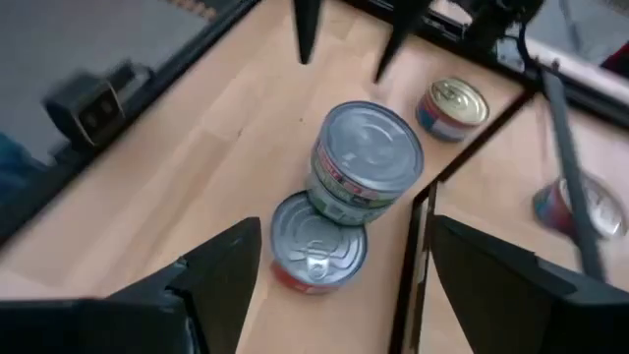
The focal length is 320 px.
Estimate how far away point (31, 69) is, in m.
1.248
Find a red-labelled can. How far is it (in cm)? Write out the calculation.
Position in the image: (316, 241)
Edges: (271, 221), (355, 272)
Apparent span = √((355 - 271)² + (272 - 221)²) = 98 px
Physical span ≈ 8.0 cm
Distance from the camera = focal length × physical span / apparent span = 320 × 8.0 / 98 = 26.1 cm
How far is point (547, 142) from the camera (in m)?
0.481
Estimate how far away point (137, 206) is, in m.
0.273
